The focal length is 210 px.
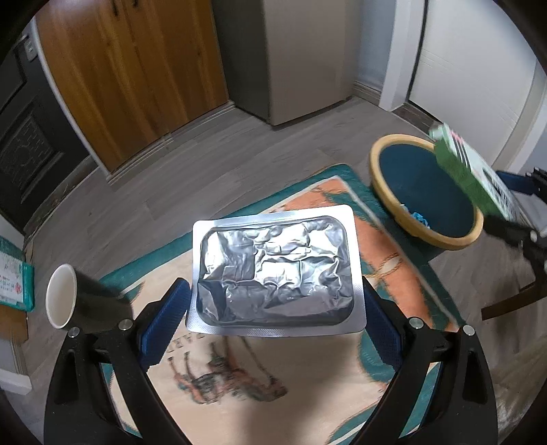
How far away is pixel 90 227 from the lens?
62.2cm

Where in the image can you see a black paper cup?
(75, 298)

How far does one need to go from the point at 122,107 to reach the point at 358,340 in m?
0.88

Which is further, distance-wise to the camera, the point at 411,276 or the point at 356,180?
the point at 356,180

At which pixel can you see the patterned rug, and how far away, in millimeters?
[393, 260], 252 millimeters

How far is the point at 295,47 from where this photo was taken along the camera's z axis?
528 millimetres

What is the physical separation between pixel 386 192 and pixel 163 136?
2.681 feet

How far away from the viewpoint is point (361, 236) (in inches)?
10.82

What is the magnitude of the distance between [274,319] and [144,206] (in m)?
0.72

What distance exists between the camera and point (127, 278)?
10.29 inches

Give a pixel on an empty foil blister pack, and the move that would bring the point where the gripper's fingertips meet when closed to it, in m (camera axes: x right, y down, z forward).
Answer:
(275,270), offset (0.003, -0.012, -0.026)

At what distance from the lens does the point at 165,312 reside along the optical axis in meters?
0.08

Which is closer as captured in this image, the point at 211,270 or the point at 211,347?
the point at 211,270

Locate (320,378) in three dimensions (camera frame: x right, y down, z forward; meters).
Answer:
(0.057, 0.176, 0.189)

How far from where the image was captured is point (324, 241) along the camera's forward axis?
107mm

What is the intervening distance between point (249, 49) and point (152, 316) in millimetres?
803

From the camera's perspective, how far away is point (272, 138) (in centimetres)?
77.2

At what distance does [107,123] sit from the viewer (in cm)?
50.7

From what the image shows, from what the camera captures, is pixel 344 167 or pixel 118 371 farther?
pixel 344 167

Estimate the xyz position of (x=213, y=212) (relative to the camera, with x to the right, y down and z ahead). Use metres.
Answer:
(-0.170, -0.036, 0.608)
